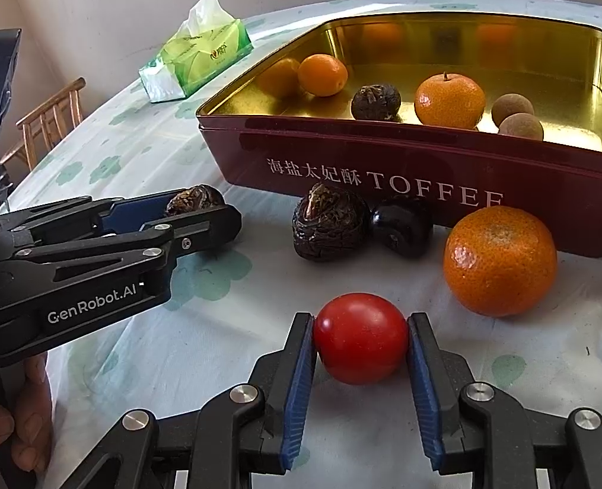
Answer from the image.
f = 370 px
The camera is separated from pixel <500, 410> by 6.6 cm.
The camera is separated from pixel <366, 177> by 16.0 cm.
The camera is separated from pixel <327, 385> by 12.2 cm.
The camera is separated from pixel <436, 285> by 13.5 cm.
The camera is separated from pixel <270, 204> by 20.6 cm.
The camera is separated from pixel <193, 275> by 18.6 cm.
